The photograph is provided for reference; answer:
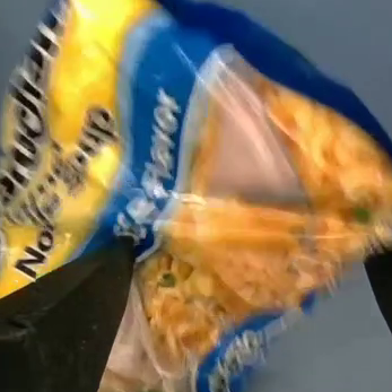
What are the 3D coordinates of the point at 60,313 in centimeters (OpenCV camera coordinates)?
(-2.5, 2.2, 6.9)

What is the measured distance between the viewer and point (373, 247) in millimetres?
93

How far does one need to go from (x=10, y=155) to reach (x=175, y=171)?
0.165 ft

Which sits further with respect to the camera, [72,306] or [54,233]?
[54,233]

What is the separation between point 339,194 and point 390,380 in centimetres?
10.4

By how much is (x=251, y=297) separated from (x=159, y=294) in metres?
0.03

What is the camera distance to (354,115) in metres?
0.10

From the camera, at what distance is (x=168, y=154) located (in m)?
0.10

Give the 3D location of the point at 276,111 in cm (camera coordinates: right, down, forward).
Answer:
(2.0, -2.1, 8.8)

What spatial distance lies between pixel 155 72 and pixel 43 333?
0.06 meters

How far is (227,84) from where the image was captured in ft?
0.29

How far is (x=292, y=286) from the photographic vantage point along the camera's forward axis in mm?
98

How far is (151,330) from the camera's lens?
4.42 inches

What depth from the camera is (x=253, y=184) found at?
0.09m

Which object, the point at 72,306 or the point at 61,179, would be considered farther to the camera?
the point at 61,179

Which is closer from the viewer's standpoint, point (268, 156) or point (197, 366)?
point (268, 156)

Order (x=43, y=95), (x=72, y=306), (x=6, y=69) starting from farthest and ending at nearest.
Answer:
(x=6, y=69), (x=43, y=95), (x=72, y=306)

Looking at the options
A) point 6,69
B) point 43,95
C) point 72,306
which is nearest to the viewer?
point 72,306

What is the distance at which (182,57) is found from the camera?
3.49 inches

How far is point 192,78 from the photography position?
9.0cm

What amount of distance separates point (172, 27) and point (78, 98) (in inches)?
1.22

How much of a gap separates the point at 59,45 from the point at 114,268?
5.8cm

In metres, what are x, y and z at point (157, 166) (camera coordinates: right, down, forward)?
(-0.010, -0.008, 0.099)
